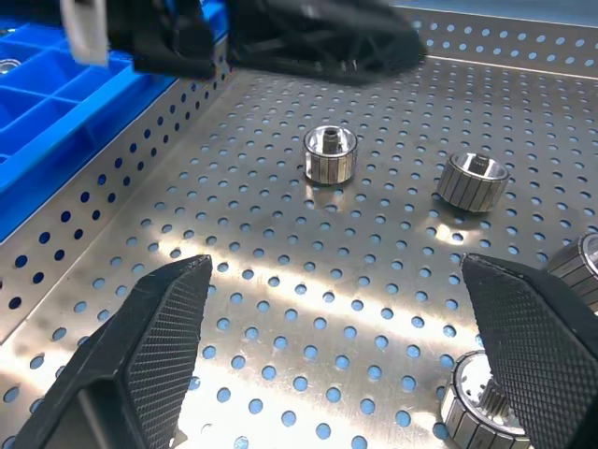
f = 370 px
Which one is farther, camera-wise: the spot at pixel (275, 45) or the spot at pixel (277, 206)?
The spot at pixel (277, 206).

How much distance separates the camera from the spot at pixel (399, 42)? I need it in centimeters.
12.4 centimetres.

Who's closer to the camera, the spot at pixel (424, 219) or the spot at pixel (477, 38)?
The spot at pixel (424, 219).

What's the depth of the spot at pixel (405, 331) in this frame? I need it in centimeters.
18.8 centimetres.

